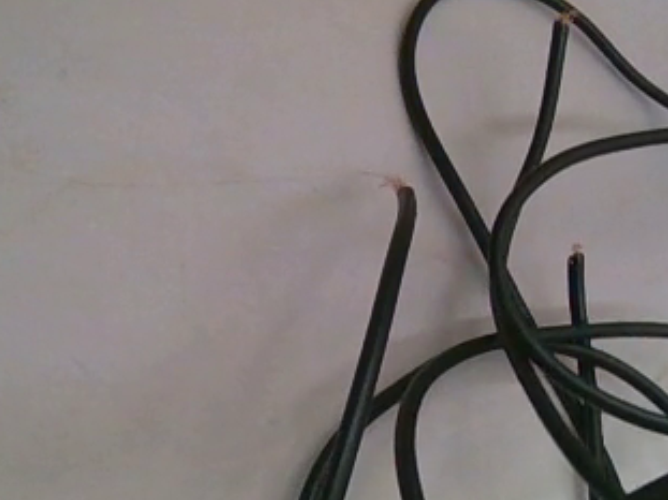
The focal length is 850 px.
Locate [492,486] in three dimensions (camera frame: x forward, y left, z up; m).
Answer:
(0.151, -0.029, -0.043)

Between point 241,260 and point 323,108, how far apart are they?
0.130 ft

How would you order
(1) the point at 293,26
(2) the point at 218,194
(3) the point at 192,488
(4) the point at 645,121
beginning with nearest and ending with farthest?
(3) the point at 192,488, (2) the point at 218,194, (1) the point at 293,26, (4) the point at 645,121

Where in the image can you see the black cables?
(372,329)

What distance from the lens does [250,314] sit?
0.456 feet

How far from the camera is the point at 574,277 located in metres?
0.182

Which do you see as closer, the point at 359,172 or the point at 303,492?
the point at 303,492

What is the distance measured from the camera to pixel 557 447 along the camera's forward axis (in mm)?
163

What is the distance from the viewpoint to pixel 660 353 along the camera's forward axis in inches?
7.57

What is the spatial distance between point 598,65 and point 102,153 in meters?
0.141

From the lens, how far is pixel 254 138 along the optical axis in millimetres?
154

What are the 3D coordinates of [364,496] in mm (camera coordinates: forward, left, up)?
(136, -5, -41)

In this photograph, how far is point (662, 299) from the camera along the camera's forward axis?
20.1cm

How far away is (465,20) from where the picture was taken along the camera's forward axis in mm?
201

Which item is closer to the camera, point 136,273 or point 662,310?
point 136,273

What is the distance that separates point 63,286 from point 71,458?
0.025 meters

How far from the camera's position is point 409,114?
17.8 centimetres

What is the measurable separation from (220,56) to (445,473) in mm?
85
